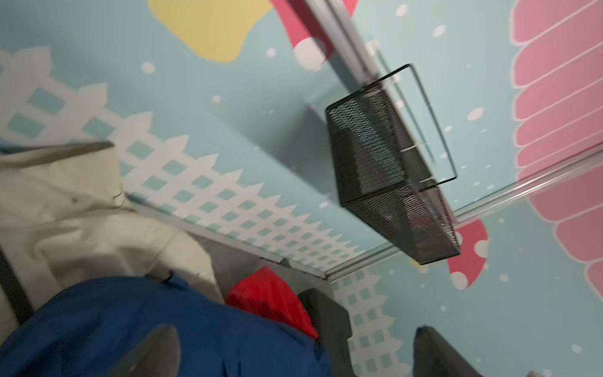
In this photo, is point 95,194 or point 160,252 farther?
point 160,252

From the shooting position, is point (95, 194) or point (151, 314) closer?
point (151, 314)

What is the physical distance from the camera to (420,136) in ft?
1.906

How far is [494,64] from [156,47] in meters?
0.507

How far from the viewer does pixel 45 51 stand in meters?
0.298

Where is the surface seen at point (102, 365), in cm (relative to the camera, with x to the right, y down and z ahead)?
(-16.0, 13.2, 23.8)

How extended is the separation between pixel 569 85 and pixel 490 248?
1.434 feet

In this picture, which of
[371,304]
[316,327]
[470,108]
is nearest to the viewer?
[470,108]

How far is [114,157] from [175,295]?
0.210 m

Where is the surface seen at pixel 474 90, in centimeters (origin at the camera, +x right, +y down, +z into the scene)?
(30.2, -16.2, 52.1)

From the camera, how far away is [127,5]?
0.285 m

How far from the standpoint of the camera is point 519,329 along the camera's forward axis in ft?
2.489

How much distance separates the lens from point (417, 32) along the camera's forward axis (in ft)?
1.302

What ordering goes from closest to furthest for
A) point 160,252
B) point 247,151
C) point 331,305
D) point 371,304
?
point 160,252 → point 247,151 → point 331,305 → point 371,304

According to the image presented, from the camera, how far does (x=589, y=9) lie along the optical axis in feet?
1.464

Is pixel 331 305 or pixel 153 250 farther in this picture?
pixel 331 305

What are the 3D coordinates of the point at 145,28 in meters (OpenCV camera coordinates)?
(-0.167, -0.161, 0.306)

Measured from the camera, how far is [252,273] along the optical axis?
2.208ft

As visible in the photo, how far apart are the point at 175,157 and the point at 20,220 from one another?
199mm

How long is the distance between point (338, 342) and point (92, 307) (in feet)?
2.005

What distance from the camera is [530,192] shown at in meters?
0.837

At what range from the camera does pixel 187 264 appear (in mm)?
463

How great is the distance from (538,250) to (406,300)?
1.194 ft
